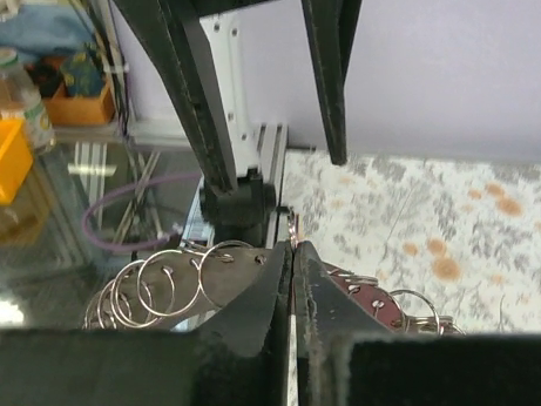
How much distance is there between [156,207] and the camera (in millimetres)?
704

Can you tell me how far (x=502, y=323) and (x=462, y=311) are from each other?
0.05 metres

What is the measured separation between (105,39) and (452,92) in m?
0.59

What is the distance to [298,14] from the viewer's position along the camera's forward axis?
2.348ft

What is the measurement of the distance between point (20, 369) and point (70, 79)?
936 mm

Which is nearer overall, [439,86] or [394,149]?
[439,86]

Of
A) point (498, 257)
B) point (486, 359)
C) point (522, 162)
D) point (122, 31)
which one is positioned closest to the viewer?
point (486, 359)

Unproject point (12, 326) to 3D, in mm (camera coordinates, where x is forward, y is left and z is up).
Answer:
(555, 302, -145)

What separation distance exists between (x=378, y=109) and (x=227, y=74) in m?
0.42

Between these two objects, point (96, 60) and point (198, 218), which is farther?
point (96, 60)

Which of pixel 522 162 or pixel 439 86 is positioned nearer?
pixel 439 86

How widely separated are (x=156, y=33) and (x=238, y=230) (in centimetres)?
43.9

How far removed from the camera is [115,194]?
28.55 inches

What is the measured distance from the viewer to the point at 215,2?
0.17m

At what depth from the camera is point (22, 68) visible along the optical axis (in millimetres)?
720

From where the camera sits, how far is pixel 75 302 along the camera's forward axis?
57.9cm

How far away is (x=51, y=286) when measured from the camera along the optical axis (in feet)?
1.96

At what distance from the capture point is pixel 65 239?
65.5 centimetres

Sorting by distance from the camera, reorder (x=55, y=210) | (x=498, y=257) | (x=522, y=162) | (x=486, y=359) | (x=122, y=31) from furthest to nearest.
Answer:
(x=522, y=162) → (x=122, y=31) → (x=55, y=210) → (x=498, y=257) → (x=486, y=359)

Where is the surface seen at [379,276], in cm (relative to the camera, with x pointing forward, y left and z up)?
(60.3, -14.5, -9.7)

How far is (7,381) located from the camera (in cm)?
3.3

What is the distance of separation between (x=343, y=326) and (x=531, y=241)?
67.3 centimetres

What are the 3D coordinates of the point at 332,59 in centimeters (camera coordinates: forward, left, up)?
(13.0, -1.8, 4.1)
